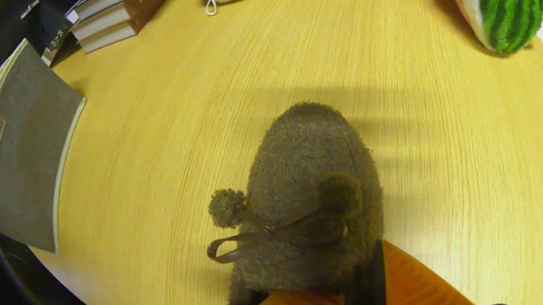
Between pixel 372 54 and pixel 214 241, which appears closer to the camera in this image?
pixel 214 241

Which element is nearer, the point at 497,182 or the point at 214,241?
the point at 497,182

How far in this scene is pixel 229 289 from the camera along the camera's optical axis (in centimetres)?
20.0

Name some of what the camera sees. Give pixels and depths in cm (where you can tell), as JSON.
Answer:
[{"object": "grey book", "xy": [23, 146]}, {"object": "wooden table", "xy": [479, 159], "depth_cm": 17.8}, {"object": "fuzzy brown shoe", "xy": [309, 192], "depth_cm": 13.4}]

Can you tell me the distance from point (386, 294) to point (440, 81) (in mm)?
230

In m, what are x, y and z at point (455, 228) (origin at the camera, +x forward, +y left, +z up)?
(0.164, -0.131, -0.070)

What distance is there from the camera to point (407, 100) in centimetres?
22.2

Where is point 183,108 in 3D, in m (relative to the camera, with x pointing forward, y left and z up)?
(0.296, 0.102, 0.053)

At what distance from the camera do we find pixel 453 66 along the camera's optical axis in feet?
0.728

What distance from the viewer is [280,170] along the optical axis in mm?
147

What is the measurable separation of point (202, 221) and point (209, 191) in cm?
3.0

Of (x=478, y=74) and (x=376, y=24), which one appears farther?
(x=376, y=24)

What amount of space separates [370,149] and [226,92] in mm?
166

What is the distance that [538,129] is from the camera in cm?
16.5

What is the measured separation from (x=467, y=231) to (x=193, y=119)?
28.0cm

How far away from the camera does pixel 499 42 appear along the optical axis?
189mm

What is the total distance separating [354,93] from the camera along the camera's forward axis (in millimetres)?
241

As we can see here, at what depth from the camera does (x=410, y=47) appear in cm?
24.9
